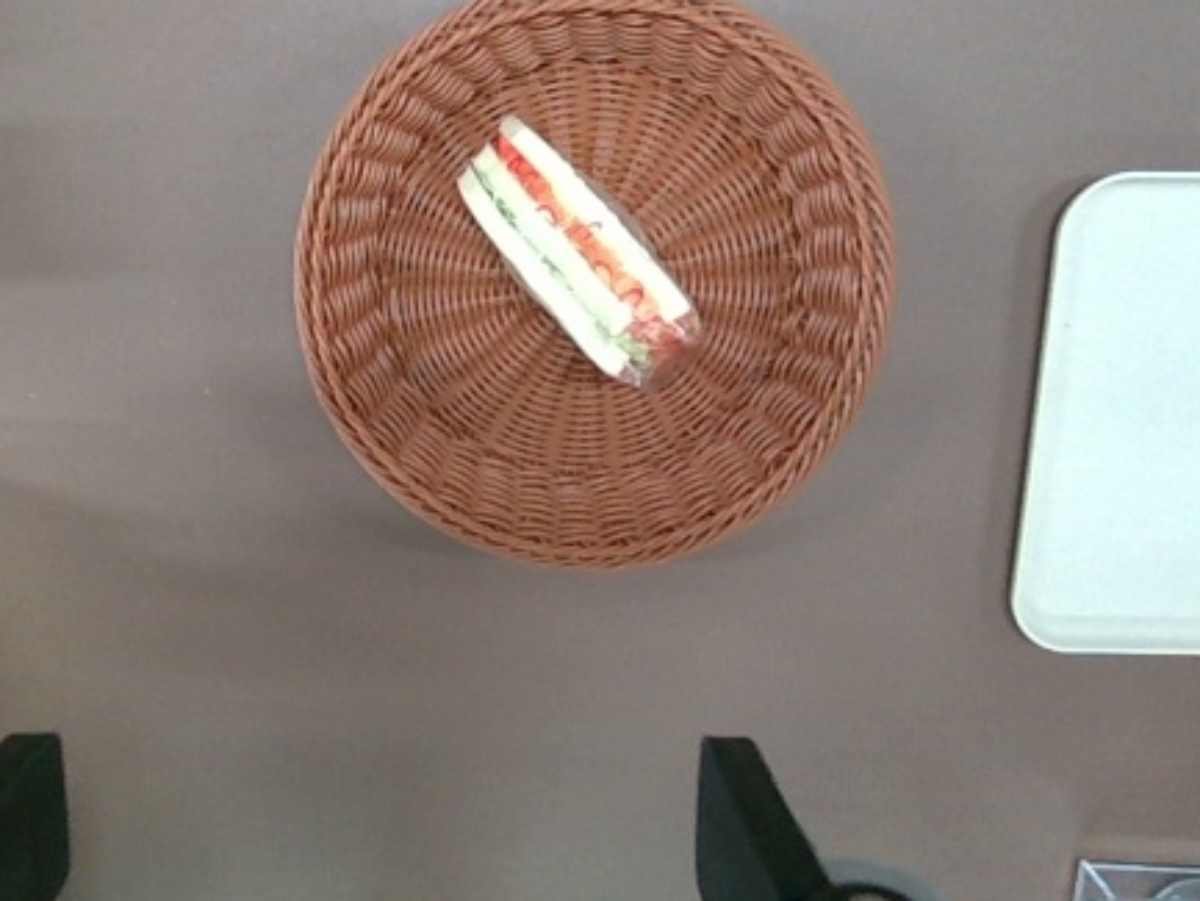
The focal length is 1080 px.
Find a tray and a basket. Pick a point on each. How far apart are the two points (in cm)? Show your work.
Tray: at (1187, 492), depth ~ 58.2 cm
Basket: at (663, 87), depth ~ 54.0 cm
Offset in the image plane ~ 36.0 cm
Depth offset = 58.2 - 54.0 = 4.2 cm
Straight-line distance = sqrt(offset in the image plane**2 + depth offset**2) = sqrt(36.0**2 + 4.2**2) = 36.2 cm
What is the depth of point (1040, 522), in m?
0.592
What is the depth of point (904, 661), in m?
0.619
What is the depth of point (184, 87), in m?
0.573
